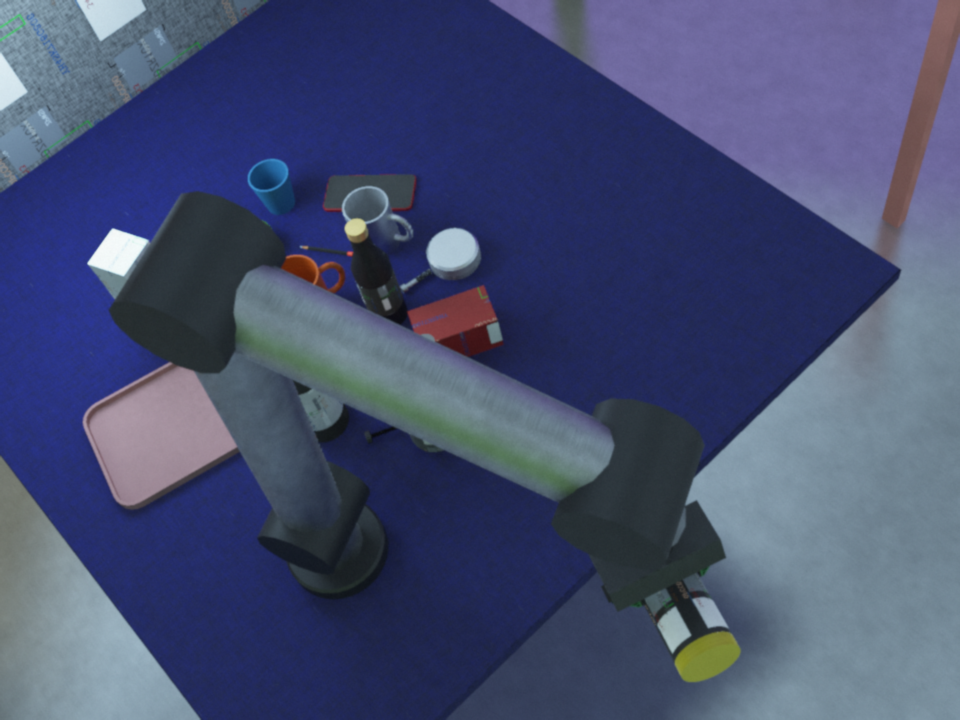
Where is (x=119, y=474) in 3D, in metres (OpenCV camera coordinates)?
(-0.554, 0.176, 1.732)

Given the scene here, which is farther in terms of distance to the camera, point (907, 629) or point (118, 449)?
point (907, 629)

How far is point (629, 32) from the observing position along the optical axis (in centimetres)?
330.2

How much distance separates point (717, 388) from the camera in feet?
5.45

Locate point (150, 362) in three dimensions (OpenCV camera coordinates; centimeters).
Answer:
(-53.6, 0.4, 183.4)

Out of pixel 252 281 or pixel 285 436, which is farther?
pixel 285 436

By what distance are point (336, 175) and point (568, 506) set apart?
1122 mm

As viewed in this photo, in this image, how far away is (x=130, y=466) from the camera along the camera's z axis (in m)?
1.74

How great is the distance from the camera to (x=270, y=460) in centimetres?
123.5

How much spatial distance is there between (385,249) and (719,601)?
1118 mm

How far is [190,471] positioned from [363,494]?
1.138ft

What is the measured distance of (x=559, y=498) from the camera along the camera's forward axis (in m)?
1.02

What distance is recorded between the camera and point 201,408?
177.2cm

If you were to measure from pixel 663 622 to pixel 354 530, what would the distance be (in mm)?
518

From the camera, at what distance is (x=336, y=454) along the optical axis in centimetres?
169.9

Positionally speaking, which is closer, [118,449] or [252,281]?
[252,281]

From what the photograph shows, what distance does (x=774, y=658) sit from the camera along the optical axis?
2341 mm

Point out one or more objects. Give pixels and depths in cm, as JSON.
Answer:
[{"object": "phone", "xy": [390, 184], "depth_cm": 194.1}, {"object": "can", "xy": [453, 254], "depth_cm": 181.2}]
